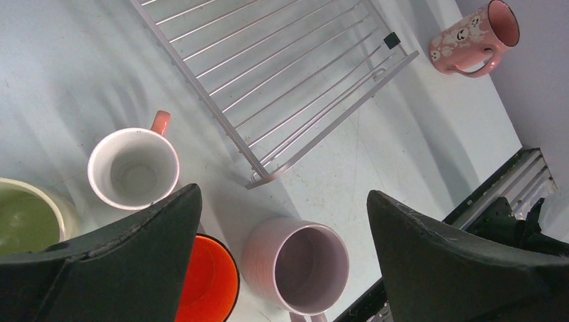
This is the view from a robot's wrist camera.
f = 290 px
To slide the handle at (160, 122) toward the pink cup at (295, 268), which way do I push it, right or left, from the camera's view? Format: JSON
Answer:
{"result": "right"}
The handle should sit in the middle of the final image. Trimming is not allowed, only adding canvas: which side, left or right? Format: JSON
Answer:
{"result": "left"}
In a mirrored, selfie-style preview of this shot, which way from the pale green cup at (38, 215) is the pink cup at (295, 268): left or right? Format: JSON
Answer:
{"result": "left"}
